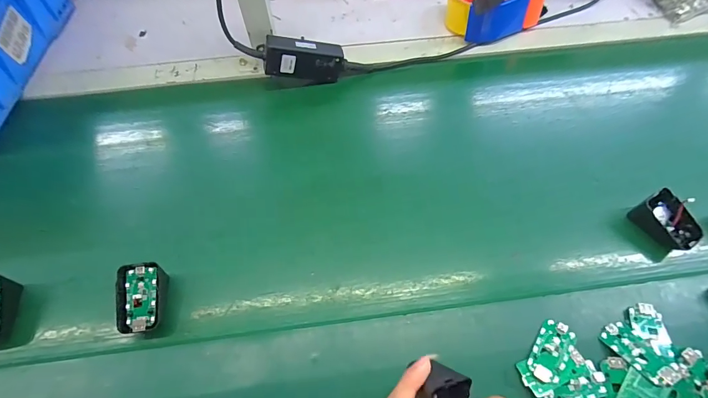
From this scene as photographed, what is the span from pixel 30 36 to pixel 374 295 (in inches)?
28.33

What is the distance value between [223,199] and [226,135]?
126 mm

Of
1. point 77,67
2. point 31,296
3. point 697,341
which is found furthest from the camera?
point 77,67

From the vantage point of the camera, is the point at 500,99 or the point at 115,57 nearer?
the point at 500,99

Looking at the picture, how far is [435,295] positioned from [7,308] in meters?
0.464

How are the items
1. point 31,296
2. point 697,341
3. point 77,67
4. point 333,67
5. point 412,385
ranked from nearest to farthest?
point 412,385
point 697,341
point 31,296
point 333,67
point 77,67

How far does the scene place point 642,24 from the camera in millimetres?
649

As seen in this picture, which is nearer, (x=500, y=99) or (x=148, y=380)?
(x=148, y=380)

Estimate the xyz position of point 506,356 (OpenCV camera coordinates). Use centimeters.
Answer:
(15.4, 15.9, 35.8)

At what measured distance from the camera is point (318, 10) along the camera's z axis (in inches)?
27.01

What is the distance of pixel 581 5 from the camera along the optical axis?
673 mm

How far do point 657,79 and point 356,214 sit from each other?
1.739 ft

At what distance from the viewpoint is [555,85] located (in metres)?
0.567

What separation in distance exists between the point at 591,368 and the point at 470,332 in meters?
0.117

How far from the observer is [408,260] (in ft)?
1.792

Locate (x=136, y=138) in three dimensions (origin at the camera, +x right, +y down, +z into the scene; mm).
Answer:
(-320, -88, 522)

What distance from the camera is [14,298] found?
392mm

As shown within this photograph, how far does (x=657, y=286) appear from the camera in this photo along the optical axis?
391mm

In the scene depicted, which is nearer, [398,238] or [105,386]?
[105,386]

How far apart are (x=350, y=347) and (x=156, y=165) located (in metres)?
0.369

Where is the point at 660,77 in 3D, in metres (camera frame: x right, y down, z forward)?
(0.491, -0.194, 0.570)

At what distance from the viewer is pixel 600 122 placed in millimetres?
526

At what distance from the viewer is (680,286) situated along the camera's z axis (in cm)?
39.2
